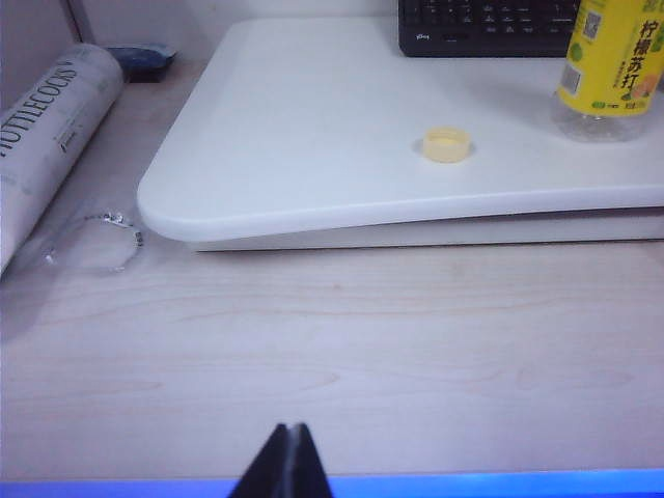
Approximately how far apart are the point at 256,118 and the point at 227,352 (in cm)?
20.9

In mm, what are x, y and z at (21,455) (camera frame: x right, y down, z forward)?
(-161, 104, 237)

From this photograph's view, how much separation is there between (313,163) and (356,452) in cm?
19.8

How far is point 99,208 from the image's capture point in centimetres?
40.3

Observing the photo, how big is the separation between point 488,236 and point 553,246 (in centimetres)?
5.3

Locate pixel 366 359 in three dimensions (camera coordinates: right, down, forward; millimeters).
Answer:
(15, 65, 278)

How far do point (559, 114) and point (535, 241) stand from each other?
0.338 feet

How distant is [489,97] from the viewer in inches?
16.85

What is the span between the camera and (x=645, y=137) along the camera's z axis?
1.182ft

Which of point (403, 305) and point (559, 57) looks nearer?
point (403, 305)

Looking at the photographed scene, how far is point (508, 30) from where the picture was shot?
1.657 ft

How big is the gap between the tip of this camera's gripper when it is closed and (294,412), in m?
0.166

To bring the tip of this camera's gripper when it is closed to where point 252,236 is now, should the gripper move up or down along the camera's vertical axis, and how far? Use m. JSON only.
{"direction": "up", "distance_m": 0.047}

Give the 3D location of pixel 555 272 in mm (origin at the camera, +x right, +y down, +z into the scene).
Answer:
(151, 16, 332)

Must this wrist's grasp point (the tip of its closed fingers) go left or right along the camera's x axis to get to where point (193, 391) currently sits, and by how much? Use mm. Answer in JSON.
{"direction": "left", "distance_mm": 73}

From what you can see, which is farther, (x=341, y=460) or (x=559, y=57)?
(x=559, y=57)

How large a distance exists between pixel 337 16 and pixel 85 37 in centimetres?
36.5

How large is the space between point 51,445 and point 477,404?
0.730 ft

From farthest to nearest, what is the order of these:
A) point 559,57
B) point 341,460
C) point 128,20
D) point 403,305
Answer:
point 128,20, point 559,57, point 403,305, point 341,460

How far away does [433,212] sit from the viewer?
30.9 cm

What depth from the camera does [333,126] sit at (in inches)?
15.30

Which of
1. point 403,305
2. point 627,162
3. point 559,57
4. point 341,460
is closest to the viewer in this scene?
point 341,460

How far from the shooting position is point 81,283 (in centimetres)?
33.3

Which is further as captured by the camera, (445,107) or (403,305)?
(445,107)

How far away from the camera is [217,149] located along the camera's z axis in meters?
0.359

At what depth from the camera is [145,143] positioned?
493 mm

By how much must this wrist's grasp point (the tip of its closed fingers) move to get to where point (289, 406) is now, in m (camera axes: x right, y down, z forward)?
(-0.018, 0.047, 0.161)
